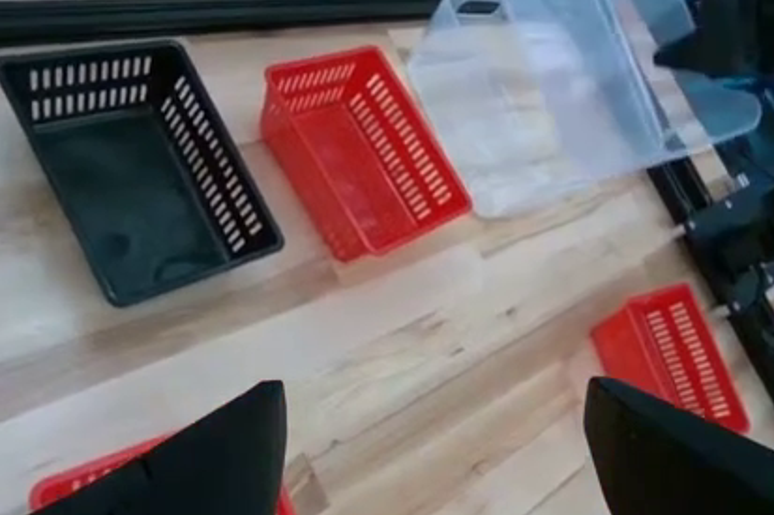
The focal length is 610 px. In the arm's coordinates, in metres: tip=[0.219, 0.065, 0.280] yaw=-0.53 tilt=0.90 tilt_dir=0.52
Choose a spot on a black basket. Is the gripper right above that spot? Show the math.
Black basket: pixel (156, 191)
Where the gripper would land: (121, 507)
Error right in the picture ≈ -0.011 m, ignoring height (the point only appears right of the landing spot because of the viewpoint)
Error up in the picture ≈ 0.202 m
Picture right, in the arm's axes = (cos(yaw), sin(yaw)) = (cos(-0.53), sin(-0.53)) = (0.863, -0.506)
Picture up, in the arm's axes = (-sin(yaw), cos(yaw)) = (0.506, 0.863)
Move = error right * picture right + error up * picture up = -0.011 * (0.863, -0.506) + 0.202 * (0.506, 0.863) = (0.093, 0.180) m
Goal = tip + move = (0.219, 0.065) + (0.093, 0.180) = (0.312, 0.245) m
Distance to move = sqrt(0.093^2 + 0.180^2) = 0.203 m
Lined up (within 0.02 m)? 0.203 >= 0.02, so no
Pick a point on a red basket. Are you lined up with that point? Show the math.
Red basket: pixel (347, 135)
Where the gripper would land: (121, 507)
Error right in the picture ≈ 0.130 m
Error up in the picture ≈ 0.302 m
Picture right, in the arm's axes = (cos(yaw), sin(yaw)) = (cos(-0.53), sin(-0.53)) = (0.863, -0.506)
Picture up, in the arm's axes = (-sin(yaw), cos(yaw)) = (0.506, 0.863)
Move = error right * picture right + error up * picture up = 0.130 * (0.863, -0.506) + 0.302 * (0.506, 0.863) = (0.265, 0.195) m
Goal = tip + move = (0.219, 0.065) + (0.265, 0.195) = (0.484, 0.260) m
Distance to move = sqrt(0.265^2 + 0.195^2) = 0.329 m
Lined up (within 0.02 m)? 0.329 >= 0.02, so no
